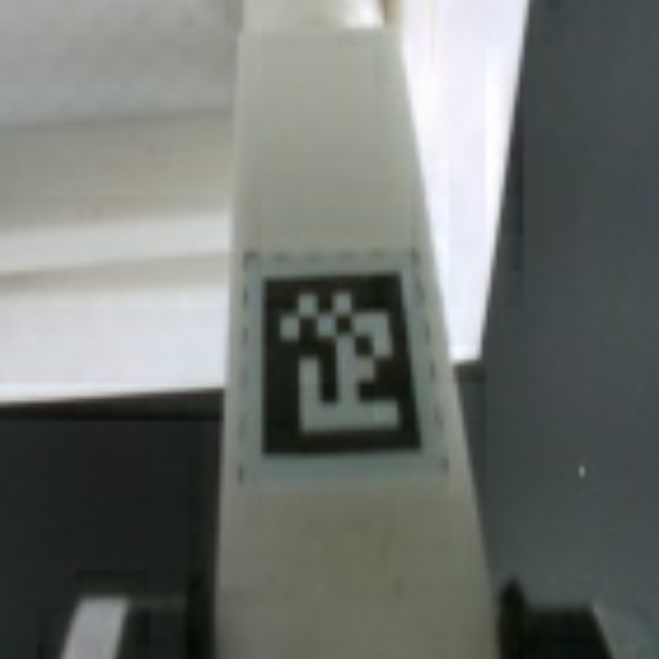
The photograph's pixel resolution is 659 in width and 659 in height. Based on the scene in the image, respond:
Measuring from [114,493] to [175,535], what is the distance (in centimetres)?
2.4

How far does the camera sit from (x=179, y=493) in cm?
25.2

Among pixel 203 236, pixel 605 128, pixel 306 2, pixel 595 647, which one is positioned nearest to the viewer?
pixel 595 647

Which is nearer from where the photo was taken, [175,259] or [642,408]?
[175,259]

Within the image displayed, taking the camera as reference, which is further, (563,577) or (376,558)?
(563,577)

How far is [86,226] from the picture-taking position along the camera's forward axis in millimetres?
176

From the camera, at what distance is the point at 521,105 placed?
206mm

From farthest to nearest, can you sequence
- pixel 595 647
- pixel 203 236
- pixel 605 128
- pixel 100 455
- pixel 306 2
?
pixel 100 455, pixel 605 128, pixel 203 236, pixel 306 2, pixel 595 647

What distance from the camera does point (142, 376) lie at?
19.3cm

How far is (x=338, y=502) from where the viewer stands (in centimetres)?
8.2

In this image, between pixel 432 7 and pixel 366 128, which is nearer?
pixel 366 128

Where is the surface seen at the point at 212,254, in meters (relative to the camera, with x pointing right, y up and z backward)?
(-0.029, 0.010, -0.182)

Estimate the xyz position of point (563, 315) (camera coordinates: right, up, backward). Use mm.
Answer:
(74, 3, -239)

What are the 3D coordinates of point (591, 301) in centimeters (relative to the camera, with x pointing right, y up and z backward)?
(8.3, 0.5, -23.8)

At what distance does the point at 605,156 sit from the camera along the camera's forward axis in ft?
0.709

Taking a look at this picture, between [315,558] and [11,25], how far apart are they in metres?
0.138

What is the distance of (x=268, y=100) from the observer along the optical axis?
0.107 metres

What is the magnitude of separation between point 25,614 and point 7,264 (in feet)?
0.386

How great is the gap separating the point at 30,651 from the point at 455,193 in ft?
0.628

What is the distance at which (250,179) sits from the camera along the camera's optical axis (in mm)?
100

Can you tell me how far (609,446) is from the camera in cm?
26.5

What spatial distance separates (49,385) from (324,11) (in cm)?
9.2

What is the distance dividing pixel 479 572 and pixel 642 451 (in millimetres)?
211
